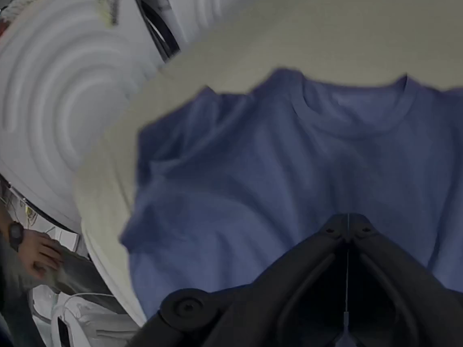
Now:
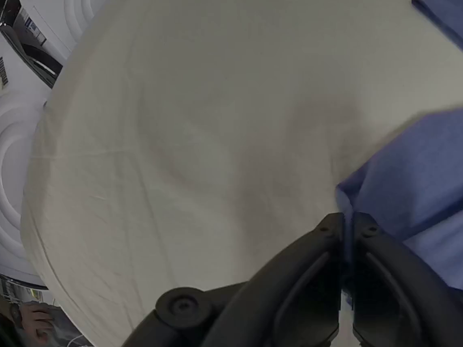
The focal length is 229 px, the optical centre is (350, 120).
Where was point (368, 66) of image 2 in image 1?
out of view
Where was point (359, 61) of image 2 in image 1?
out of view
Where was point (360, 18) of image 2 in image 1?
out of view
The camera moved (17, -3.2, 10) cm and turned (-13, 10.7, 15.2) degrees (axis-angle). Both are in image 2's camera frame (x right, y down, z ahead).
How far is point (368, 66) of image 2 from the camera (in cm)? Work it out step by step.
Same point in image 1: out of view, so can't triangulate
Estimated depth ~ 17.5 cm
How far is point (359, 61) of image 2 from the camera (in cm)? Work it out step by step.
Same point in image 1: out of view, so can't triangulate
Estimated depth ~ 17.8 cm
